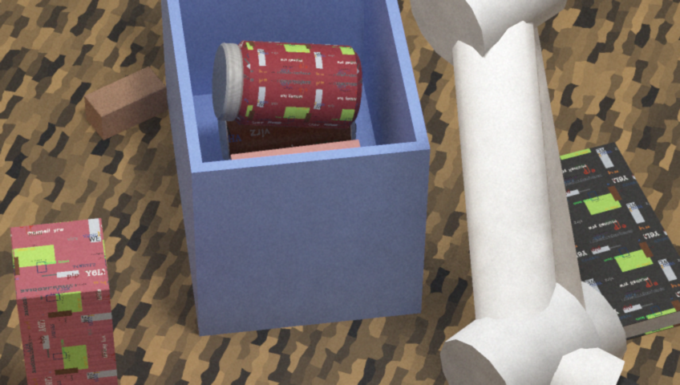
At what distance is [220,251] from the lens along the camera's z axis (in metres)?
2.21

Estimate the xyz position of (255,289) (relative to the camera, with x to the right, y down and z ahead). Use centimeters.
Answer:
(-7.4, 8.5, 225.1)

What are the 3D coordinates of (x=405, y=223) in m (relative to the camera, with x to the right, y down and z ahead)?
(0.056, 0.027, 2.213)

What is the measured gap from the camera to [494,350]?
1.86m

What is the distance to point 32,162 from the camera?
7.952 ft

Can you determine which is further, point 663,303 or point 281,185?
point 663,303

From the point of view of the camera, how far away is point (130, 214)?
7.818 feet

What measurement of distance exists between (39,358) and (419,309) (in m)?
0.38

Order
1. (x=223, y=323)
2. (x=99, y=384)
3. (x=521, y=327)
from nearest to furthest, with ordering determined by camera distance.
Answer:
(x=521, y=327) → (x=99, y=384) → (x=223, y=323)

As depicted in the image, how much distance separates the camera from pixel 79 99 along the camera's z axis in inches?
97.54

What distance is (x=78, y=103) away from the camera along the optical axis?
8.117 feet

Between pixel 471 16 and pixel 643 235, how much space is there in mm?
522

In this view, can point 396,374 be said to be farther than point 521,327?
Yes

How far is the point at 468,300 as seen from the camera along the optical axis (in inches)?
91.36

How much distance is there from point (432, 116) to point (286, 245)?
0.31 metres

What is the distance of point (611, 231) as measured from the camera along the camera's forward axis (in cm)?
234.6

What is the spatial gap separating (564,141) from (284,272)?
356 mm
